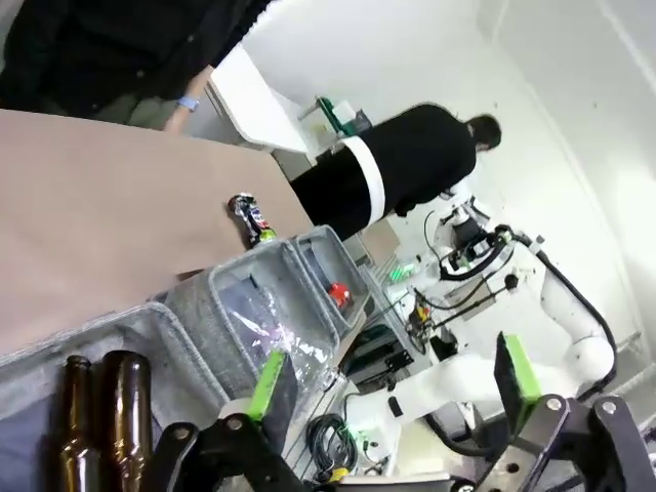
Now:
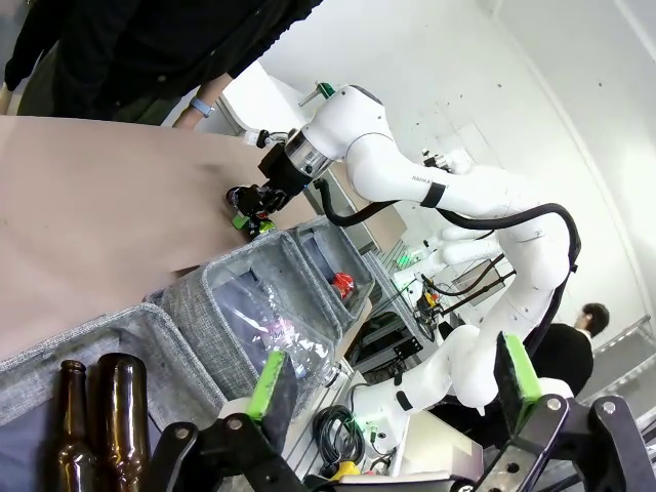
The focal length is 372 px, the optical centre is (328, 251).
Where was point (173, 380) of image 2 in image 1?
[176, 380]
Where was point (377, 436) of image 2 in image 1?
[370, 444]
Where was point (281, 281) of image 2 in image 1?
[280, 288]
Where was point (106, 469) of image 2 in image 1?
[109, 466]
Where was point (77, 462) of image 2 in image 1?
[80, 458]
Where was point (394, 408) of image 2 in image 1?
[386, 417]
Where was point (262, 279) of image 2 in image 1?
[263, 286]
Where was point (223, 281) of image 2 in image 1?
[225, 285]
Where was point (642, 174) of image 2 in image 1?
[635, 193]
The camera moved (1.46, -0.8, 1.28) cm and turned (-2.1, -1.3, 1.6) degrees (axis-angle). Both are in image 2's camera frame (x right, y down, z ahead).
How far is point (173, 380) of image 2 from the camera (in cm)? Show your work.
In image 1: (176, 380)
Lens distortion: too large to triangulate
Estimated depth: about 36.5 cm
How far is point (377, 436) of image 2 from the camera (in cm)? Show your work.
In image 1: (370, 444)
Lens distortion: too large to triangulate
Estimated depth: about 89.9 cm
